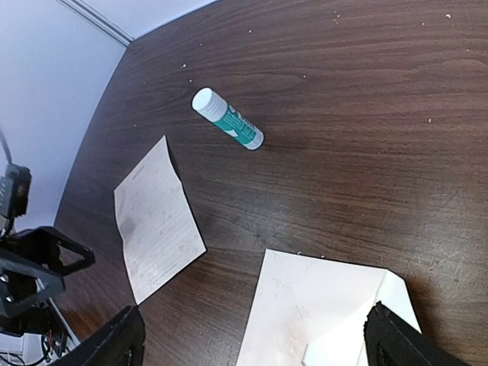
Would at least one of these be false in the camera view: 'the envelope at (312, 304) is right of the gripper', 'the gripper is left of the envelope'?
no
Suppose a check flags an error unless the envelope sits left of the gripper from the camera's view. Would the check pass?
no
